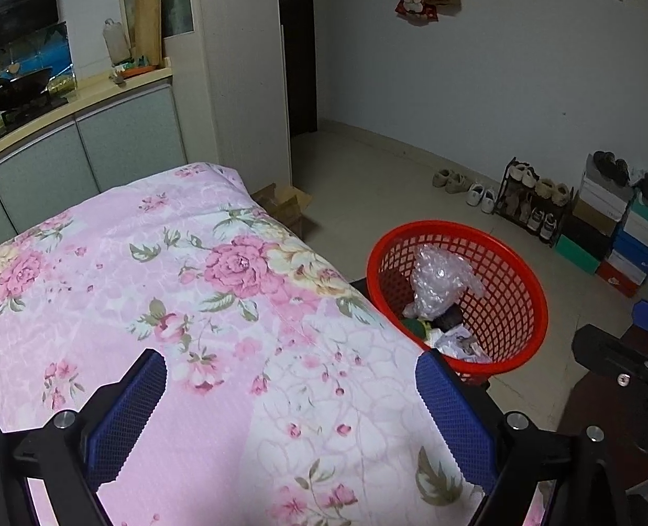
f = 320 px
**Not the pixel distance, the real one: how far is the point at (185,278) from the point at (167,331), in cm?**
Estimated: 5.8 cm.

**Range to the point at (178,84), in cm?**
Approximately 93.1 cm.

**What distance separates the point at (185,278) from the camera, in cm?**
Close to 27.8 cm.

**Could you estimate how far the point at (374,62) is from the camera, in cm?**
The point at (374,62) sits about 182.9 cm away.

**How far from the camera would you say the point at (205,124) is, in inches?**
Maybe 37.5 in.

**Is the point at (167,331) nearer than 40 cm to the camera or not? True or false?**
true

